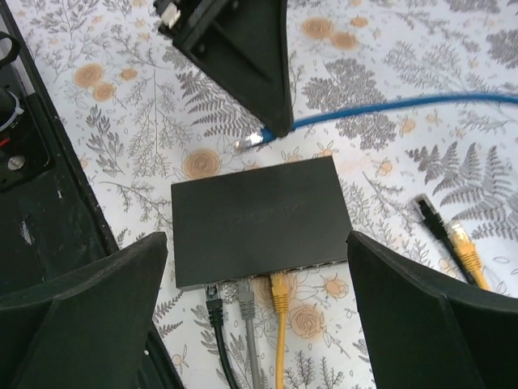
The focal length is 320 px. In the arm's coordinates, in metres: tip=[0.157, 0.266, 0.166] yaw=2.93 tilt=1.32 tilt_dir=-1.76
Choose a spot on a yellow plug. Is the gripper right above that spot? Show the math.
Yellow plug: pixel (464, 247)
Spot straight below the gripper: (272, 288)
Error right in the picture ≈ 0.163 m
Error up in the picture ≈ 0.031 m
Picture right, in the arm's axes = (cos(yaw), sin(yaw)) = (cos(2.93), sin(2.93)) = (-0.978, 0.210)
Picture up, in the arm's axes = (-sin(yaw), cos(yaw)) = (-0.210, -0.978)
Move = error right · picture right + error up · picture up = 0.163 · (-0.978, 0.210) + 0.031 · (-0.210, -0.978) = (-0.166, 0.004) m
Target = tip + move = (0.157, 0.266) + (-0.166, 0.004) = (-0.009, 0.270) m
Length of the move = √((-0.166)² + 0.004²) = 0.166 m
Lined up (within 0.02 m)? 0.166 ≥ 0.02, so no
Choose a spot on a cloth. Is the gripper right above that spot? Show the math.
Cloth: pixel (150, 125)
Spot straight below the gripper: (272, 288)
Error right in the picture ≈ -0.142 m
Error up in the picture ≈ 0.188 m
Picture right, in the arm's axes = (cos(yaw), sin(yaw)) = (cos(2.93), sin(2.93)) = (-0.978, 0.210)
Picture up, in the arm's axes = (-sin(yaw), cos(yaw)) = (-0.210, -0.978)
Move = error right · picture right + error up · picture up = -0.142 · (-0.978, 0.210) + 0.188 · (-0.210, -0.978) = (0.099, -0.214) m
Target = tip + move = (0.157, 0.266) + (0.099, -0.214) = (0.256, 0.052) m
Length of the move = √(0.099² + (-0.214)²) = 0.236 m
Lined up (within 0.02 m)? 0.236 ≥ 0.02, so no
